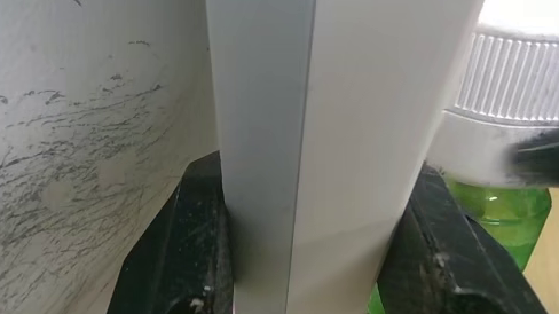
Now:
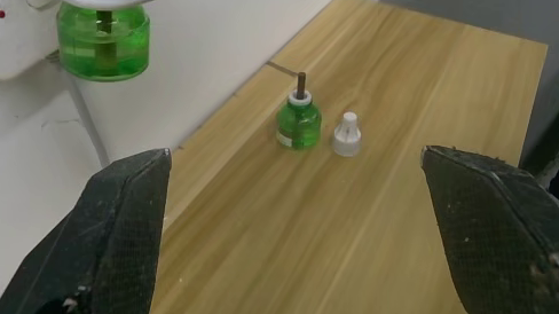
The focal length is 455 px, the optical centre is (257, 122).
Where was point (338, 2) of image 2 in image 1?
hidden
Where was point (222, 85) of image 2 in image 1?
hidden
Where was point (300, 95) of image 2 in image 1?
hidden
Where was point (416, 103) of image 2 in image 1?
hidden
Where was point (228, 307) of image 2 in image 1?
out of view
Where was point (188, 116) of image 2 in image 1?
hidden
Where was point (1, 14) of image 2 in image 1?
hidden
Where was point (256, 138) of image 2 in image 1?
out of view
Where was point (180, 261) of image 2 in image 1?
out of view
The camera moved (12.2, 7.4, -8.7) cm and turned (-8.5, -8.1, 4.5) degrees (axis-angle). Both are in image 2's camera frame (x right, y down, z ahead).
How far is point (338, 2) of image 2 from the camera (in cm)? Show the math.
In image 1: hidden, so can't triangulate
Estimated depth ≈ 65.6 cm
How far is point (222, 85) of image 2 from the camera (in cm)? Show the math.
In image 1: hidden, so can't triangulate
Estimated depth ≈ 47.5 cm
